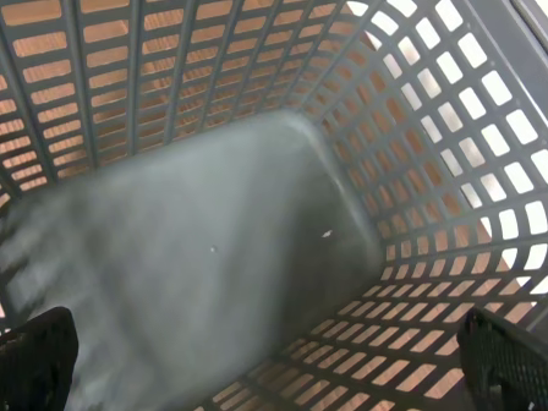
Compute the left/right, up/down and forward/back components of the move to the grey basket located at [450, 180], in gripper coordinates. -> 17.4 centimetres right, then 8.0 centimetres down, then 26.6 centimetres forward
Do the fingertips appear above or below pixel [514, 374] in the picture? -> Above
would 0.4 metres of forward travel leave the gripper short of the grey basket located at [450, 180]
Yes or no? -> No
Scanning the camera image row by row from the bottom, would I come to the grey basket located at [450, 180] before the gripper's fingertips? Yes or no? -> No
